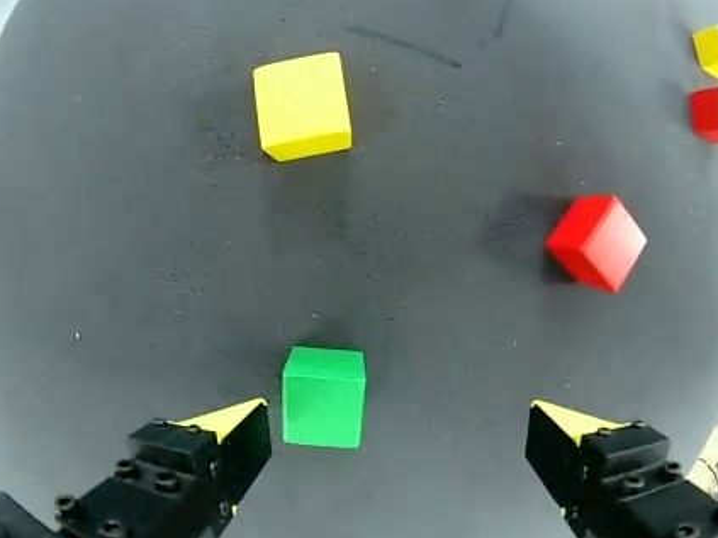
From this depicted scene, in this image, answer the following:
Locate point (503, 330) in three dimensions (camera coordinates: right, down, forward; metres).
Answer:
(0.065, 0.028, 0.151)

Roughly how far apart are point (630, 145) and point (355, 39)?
0.491 feet

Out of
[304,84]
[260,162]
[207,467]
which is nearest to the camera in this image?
[207,467]

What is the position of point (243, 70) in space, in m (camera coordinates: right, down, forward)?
(-0.052, -0.085, 0.132)

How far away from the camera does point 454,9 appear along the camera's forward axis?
0.428 ft

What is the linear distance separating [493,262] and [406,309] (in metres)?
0.043

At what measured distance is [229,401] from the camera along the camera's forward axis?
0.496 feet

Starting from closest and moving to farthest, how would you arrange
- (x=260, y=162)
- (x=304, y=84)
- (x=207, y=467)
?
(x=207, y=467), (x=304, y=84), (x=260, y=162)

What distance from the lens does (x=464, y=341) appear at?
0.497ft

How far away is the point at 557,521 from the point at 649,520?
210mm

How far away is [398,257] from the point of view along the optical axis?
0.476 feet

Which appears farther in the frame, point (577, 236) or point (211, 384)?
point (211, 384)

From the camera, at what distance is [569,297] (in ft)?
0.495

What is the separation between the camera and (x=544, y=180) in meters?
0.143

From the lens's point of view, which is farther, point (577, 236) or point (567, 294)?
point (567, 294)

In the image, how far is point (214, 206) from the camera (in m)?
0.140

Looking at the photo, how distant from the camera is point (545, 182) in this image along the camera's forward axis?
14.3cm

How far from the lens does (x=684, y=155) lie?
0.143 meters

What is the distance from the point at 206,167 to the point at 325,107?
0.201 ft

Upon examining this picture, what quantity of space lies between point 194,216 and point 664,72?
0.277m

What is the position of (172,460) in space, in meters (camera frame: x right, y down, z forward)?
(-0.043, 0.042, 0.064)

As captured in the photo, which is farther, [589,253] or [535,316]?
[535,316]

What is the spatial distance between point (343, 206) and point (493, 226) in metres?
0.064
